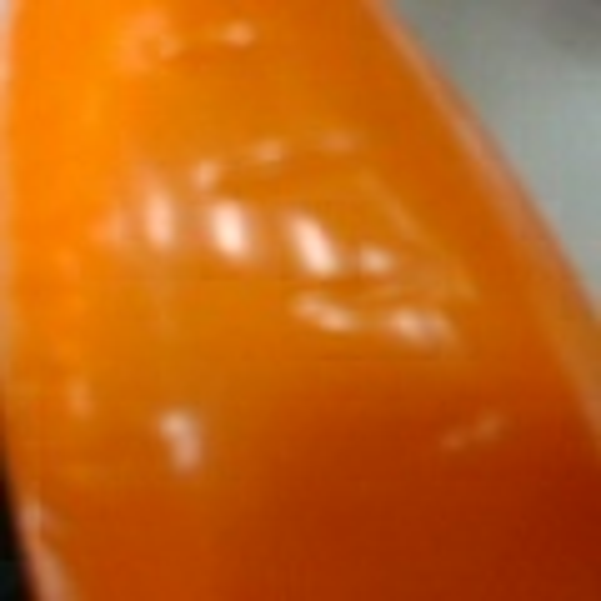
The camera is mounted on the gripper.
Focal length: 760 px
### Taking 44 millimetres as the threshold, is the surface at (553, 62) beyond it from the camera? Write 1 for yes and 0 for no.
1

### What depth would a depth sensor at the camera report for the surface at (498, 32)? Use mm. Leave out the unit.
88

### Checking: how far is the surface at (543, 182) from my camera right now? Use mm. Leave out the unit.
93

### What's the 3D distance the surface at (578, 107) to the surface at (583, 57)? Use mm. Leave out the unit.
6

